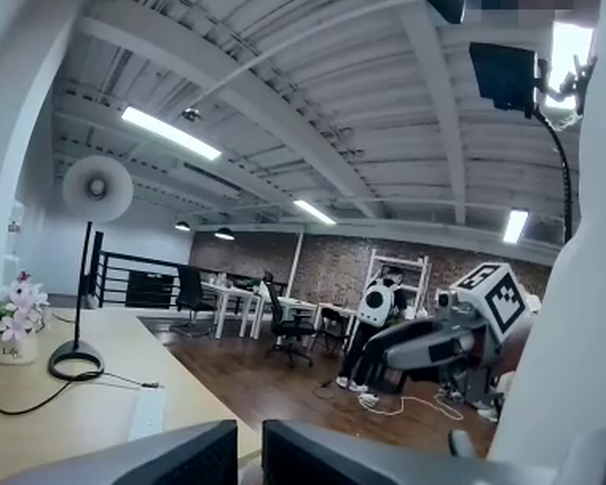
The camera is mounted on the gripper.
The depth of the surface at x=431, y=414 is 220.9cm.
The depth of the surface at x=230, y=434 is 7.4cm.
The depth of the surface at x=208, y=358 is 230.1cm.
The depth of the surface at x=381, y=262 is 416.6cm.
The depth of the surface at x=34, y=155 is 190.5cm.
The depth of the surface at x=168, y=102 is 236.5cm.
